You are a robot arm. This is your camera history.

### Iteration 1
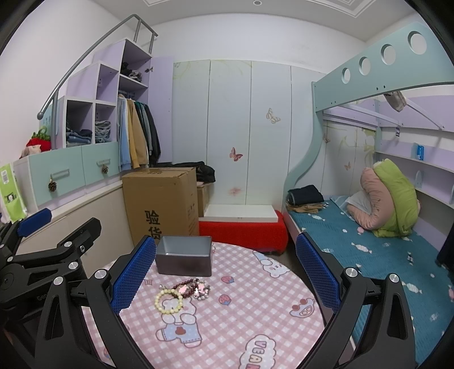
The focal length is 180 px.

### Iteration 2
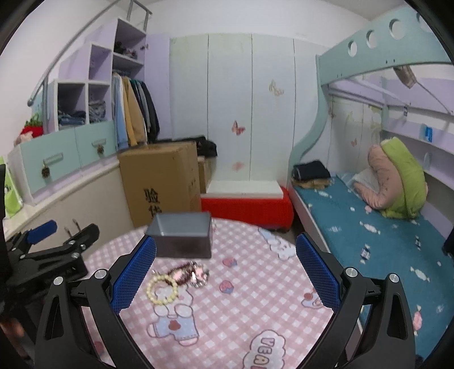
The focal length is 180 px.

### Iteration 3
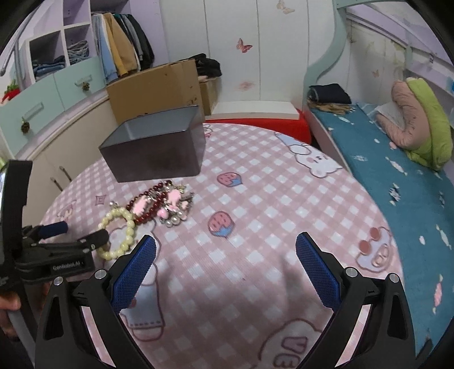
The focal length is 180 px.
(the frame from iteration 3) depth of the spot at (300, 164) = 0.233 metres
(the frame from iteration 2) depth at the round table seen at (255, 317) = 0.230 metres
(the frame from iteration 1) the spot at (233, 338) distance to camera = 0.236 metres
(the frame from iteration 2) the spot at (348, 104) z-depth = 1.291 metres
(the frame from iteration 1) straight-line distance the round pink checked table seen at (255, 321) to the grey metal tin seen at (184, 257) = 0.221 metres
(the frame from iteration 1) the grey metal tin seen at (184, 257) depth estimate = 0.392 metres
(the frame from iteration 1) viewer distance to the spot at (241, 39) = 1.327 metres
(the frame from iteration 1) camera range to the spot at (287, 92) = 1.458 metres
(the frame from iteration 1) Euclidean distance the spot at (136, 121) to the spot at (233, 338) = 1.448 metres
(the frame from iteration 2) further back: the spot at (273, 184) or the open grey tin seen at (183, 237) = the spot at (273, 184)
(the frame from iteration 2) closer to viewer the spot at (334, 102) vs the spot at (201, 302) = the spot at (201, 302)
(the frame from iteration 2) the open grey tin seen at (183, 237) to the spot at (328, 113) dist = 1.716 metres
